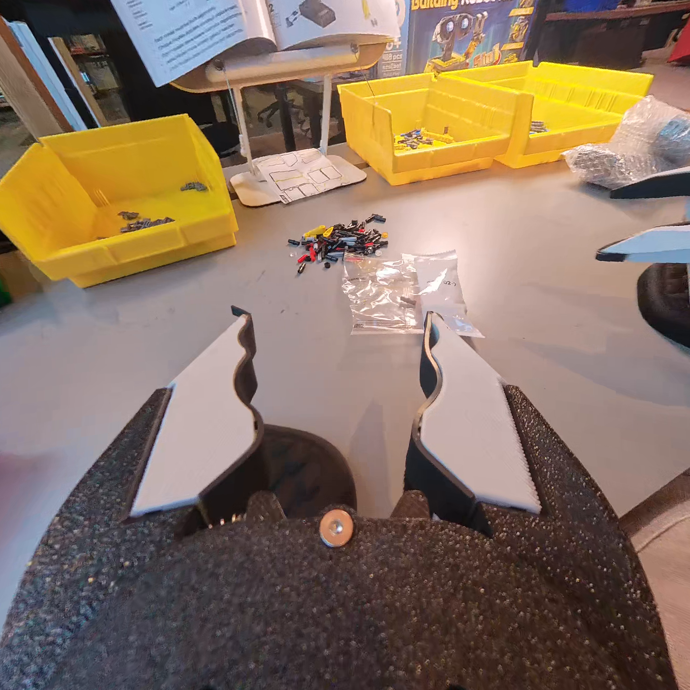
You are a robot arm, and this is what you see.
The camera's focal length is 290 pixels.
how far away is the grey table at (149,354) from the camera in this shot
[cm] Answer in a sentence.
The camera sees the grey table at (149,354) at a depth of 26.8 cm.
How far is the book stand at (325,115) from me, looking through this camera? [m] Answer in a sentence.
In this image, the depth of the book stand at (325,115) is roughly 0.495 m.
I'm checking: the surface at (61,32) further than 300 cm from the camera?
no
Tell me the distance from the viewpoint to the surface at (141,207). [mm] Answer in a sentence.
The surface at (141,207) appears at a camera distance of 487 mm.
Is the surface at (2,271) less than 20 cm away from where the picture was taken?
no
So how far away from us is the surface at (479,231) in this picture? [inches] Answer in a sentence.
The surface at (479,231) sits 14.8 in from the camera.
